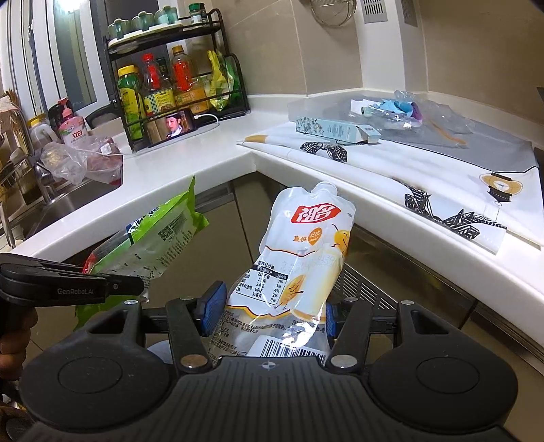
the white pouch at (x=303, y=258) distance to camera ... 14 cm
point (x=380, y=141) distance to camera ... 35 cm
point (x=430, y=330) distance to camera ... 7 cm
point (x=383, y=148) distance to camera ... 32 cm
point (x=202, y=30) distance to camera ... 66 cm
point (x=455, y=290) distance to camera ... 20 cm
